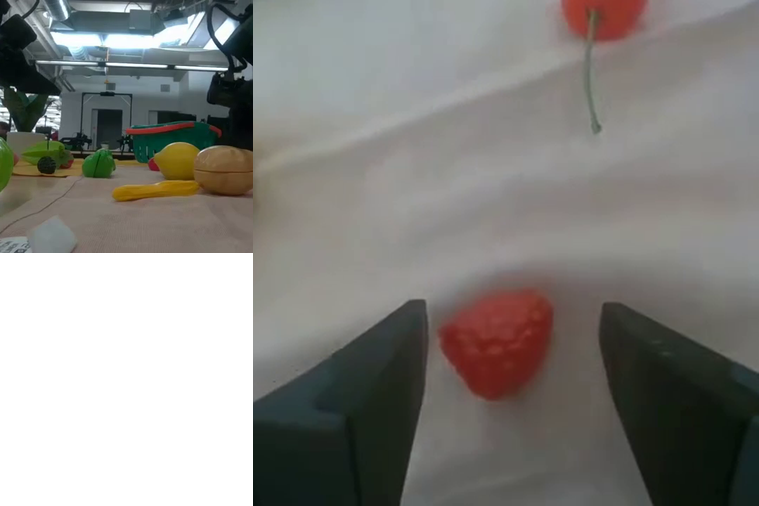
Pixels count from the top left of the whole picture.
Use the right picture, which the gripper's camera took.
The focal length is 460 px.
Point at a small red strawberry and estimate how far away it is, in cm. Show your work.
Location: (499, 342)
Edges: (456, 371), (553, 308)
Apparent size = sqrt((553 - 456)^2 + (371 - 308)^2) = 116 px
True size: about 2.8 cm
Distance from the camera = focal length * true size / apparent size = 460 * 2.8 / 116 = 11.1 cm
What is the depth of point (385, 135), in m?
0.143
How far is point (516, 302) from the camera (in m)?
0.111
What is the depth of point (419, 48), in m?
0.149
